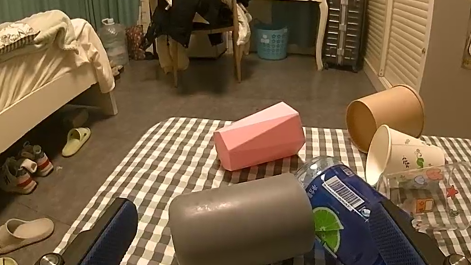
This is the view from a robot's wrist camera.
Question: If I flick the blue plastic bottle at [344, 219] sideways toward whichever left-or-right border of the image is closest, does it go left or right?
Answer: right

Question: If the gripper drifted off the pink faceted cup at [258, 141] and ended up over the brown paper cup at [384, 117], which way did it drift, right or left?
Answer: right

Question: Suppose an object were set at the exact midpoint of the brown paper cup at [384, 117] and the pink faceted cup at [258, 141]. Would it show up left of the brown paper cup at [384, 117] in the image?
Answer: yes

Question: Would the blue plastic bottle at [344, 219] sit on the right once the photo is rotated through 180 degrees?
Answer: no

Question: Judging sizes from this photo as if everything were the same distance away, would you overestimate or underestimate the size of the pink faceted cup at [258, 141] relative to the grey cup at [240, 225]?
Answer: underestimate

